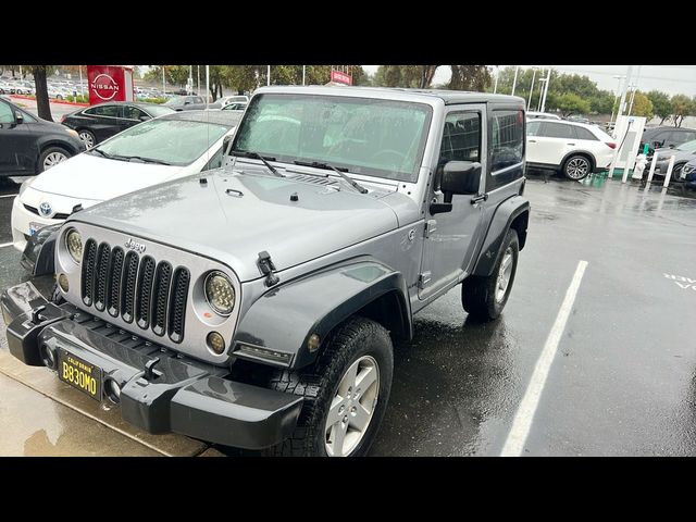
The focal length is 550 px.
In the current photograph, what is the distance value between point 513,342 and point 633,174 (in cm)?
1534

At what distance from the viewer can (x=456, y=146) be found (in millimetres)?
3959

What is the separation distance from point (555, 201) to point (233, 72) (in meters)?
37.3

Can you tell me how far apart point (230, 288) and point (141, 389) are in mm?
561

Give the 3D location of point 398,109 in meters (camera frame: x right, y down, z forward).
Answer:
(0.35, -1.04, 3.77)

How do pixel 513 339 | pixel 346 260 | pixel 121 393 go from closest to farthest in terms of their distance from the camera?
pixel 121 393
pixel 346 260
pixel 513 339

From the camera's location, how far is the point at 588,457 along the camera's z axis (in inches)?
131

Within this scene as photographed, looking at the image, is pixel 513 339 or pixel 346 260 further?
pixel 513 339

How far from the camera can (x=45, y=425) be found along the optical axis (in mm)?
3162

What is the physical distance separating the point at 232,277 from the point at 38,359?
47.1 inches

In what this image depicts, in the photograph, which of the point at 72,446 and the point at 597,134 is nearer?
the point at 72,446

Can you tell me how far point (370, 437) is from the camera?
3.11m

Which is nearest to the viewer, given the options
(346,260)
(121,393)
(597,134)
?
(121,393)

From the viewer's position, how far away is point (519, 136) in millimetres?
5344

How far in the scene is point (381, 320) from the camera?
323cm

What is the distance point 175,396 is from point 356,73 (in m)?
45.0

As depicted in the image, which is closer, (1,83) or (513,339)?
(513,339)

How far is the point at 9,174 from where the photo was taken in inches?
364

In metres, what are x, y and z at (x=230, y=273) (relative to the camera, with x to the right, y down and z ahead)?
(-0.52, 0.06, 2.43)

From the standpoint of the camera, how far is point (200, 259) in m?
2.50

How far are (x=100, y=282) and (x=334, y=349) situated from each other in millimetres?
1276

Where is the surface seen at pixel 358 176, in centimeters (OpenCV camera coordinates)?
(7, -56, 366)

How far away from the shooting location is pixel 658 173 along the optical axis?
1759 cm
